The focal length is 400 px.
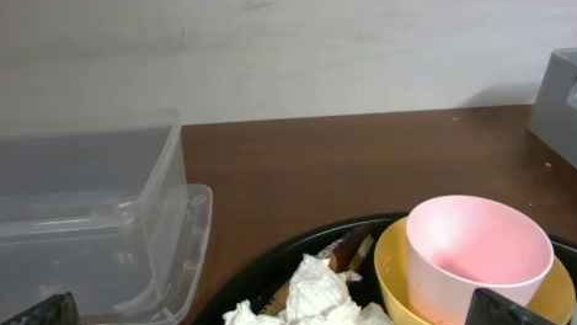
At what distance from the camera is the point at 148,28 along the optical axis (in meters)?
0.554

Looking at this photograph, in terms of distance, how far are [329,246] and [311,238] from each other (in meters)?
0.020

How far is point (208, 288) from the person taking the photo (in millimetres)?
328

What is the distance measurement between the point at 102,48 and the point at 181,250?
0.359 meters

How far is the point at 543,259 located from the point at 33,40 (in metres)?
0.646

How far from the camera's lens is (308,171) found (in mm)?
484

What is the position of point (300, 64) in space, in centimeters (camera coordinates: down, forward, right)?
(-14.2, 58.7, 1.7)

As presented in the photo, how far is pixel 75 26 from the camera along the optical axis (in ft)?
1.800

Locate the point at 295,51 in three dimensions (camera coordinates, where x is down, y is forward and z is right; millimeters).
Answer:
(-159, 577, 10)

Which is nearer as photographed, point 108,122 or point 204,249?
point 204,249

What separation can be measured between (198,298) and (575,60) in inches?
20.78

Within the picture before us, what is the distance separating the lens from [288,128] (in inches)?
23.28

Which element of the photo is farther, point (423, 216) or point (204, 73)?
point (204, 73)

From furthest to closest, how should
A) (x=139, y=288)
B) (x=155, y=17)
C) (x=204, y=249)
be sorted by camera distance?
(x=155, y=17), (x=204, y=249), (x=139, y=288)

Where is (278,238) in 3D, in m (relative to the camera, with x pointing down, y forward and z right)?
(0.072, 0.381, -0.010)

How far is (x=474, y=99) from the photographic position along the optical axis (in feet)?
2.036

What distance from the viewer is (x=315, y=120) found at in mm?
613

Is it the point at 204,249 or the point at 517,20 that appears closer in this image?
the point at 204,249

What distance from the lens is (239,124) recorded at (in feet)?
2.015

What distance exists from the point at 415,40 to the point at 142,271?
480mm

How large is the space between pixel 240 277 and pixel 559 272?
221 mm

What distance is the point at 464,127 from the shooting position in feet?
1.856

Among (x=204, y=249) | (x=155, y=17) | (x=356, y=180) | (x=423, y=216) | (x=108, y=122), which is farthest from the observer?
(x=155, y=17)
